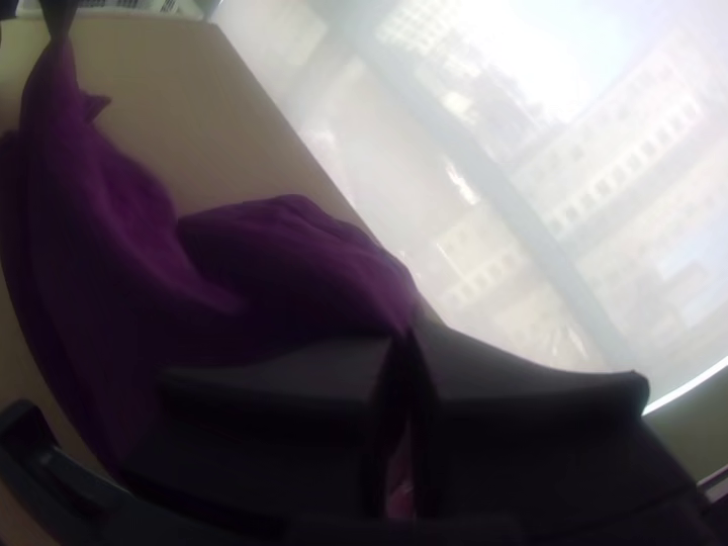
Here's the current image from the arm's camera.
Depth-wise, of point (453, 207) and point (658, 186), the nearer is point (658, 186).
From the look of it, point (581, 218) is 61 centimeters from the camera.
In this photo, of point (587, 420) and point (138, 109), the more distant one is point (138, 109).
Point (304, 71) appears at a camera distance of 84 centimeters.
The distance from the camera to point (302, 69) comes out to 84 centimeters.
Straight-line distance, point (138, 109) to point (581, 218): 85 centimeters.
